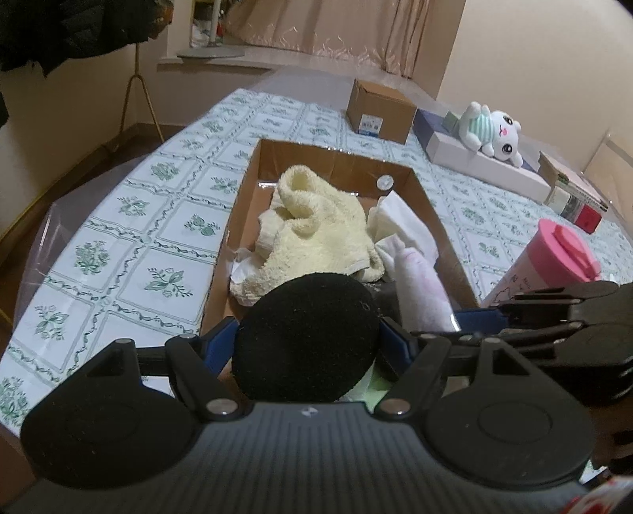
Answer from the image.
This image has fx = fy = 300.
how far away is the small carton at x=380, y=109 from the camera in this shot 581 mm
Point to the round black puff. x=305, y=336
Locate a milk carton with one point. I can't tell, because I don't see any milk carton.
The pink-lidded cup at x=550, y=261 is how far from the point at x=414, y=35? 2054 mm
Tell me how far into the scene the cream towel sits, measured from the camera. 263 mm
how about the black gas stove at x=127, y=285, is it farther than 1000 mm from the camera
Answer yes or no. No black gas stove in view, so I can't say.
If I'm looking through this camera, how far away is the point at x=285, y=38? 1731 mm
